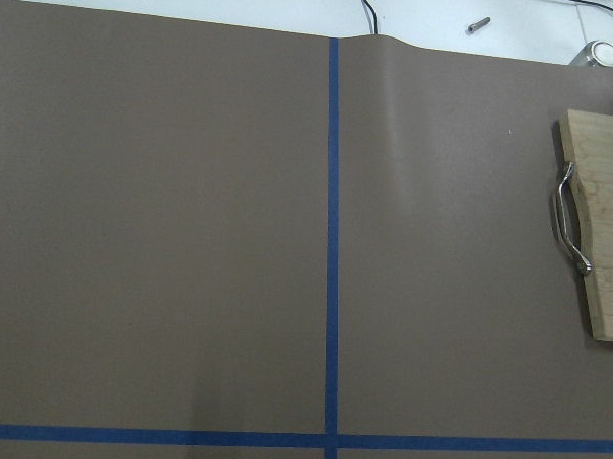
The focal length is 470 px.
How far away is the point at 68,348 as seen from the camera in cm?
36.4

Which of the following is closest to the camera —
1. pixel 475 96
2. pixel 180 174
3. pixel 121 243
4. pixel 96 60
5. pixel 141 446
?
pixel 141 446

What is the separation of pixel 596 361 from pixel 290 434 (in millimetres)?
278

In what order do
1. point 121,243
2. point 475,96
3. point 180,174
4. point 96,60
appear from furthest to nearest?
point 475,96 → point 96,60 → point 180,174 → point 121,243

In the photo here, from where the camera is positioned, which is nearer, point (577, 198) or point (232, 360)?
point (232, 360)

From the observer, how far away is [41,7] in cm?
47.0

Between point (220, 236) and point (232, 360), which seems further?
point (220, 236)

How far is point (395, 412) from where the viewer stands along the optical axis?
0.380 m

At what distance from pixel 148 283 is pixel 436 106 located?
1.094 feet

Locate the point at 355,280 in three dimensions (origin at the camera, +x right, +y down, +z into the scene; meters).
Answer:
(0.043, 0.045, 0.415)

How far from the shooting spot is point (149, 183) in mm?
420

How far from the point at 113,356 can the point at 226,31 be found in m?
0.335

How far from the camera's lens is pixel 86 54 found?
458 millimetres

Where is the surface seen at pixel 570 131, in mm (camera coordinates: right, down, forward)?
(272, -102, 487)

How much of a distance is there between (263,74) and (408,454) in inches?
14.64

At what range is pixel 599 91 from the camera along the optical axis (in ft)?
1.742

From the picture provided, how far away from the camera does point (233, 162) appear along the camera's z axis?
43.8 centimetres

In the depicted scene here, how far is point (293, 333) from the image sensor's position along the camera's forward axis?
1.283 feet

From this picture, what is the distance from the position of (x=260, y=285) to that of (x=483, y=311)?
19.9cm

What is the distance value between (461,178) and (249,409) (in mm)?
291

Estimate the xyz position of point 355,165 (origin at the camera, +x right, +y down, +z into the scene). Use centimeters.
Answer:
(4.7, -6.2, 45.5)

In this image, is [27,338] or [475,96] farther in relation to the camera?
[475,96]

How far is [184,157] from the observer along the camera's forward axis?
43.3cm
